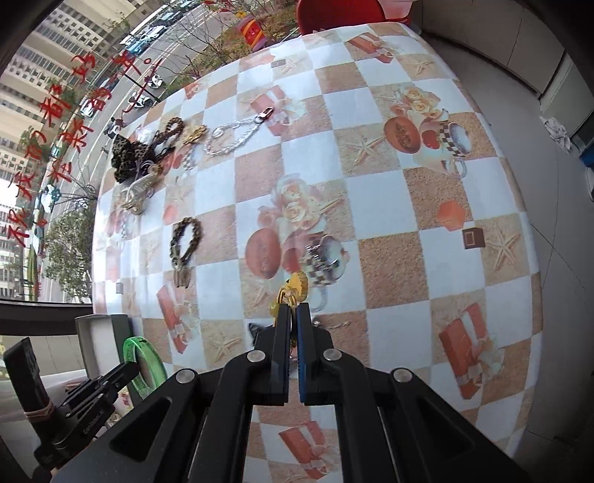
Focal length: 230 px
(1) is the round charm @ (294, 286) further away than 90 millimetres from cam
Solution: yes
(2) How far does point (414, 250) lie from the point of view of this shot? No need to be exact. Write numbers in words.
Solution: one hundred ninety-seven millimetres
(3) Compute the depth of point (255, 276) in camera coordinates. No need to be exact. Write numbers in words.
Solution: two hundred forty-four millimetres
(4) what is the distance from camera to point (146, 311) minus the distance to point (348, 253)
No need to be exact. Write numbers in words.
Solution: seventy-nine millimetres
